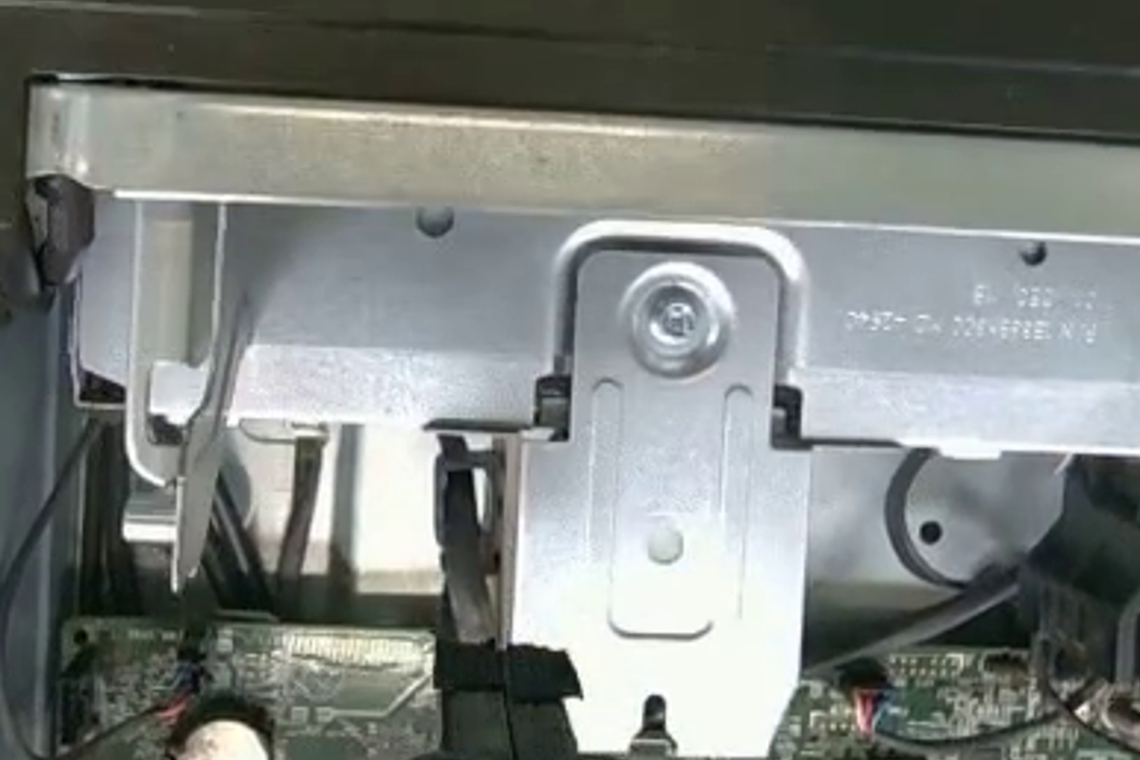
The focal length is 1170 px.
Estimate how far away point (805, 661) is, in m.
0.274
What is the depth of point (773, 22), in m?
0.123
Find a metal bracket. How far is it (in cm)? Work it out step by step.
Pixel: (661, 522)
Opposite edges: (655, 695), (667, 253)
Apparent size = √((667 − 655)² + (695 − 253)²) = 442 px
Physical size ≈ 7.4 cm
Depth = focal length × physical size / apparent size = 1170 × 7.4 / 442 = 19.6 cm
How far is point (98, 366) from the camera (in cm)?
19.1
